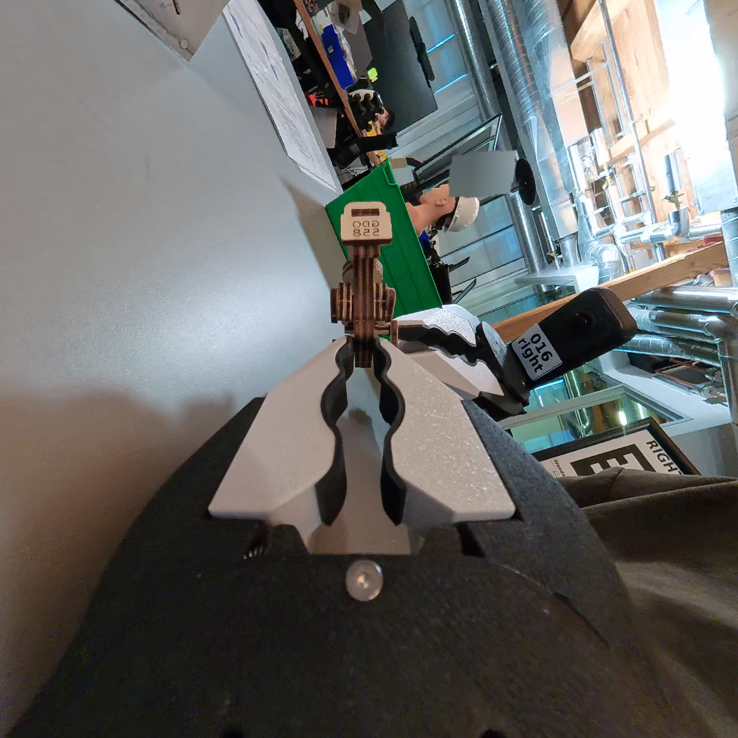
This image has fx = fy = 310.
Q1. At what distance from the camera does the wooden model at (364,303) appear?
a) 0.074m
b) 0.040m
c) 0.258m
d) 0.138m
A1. d

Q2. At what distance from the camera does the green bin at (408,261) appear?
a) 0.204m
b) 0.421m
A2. b

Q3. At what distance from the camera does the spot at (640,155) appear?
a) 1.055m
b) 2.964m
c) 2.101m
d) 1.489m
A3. b

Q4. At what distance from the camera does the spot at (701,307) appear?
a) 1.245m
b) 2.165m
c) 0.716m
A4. b

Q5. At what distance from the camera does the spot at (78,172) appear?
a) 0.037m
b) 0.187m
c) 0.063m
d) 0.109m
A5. d

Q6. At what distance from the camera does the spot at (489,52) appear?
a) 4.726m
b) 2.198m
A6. a

